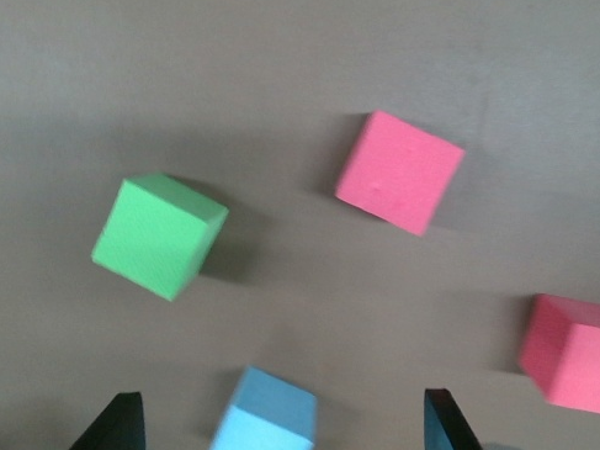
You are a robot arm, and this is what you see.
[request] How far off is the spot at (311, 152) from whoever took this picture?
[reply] It's about 0.354 metres away.
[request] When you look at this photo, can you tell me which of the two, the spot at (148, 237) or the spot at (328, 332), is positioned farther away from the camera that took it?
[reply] The spot at (328, 332), it's more distant.
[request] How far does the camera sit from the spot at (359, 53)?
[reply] That's 0.338 metres.
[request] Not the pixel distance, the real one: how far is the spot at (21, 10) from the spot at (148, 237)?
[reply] I get 0.201 metres.
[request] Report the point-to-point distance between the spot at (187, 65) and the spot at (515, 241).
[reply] approx 0.276 metres
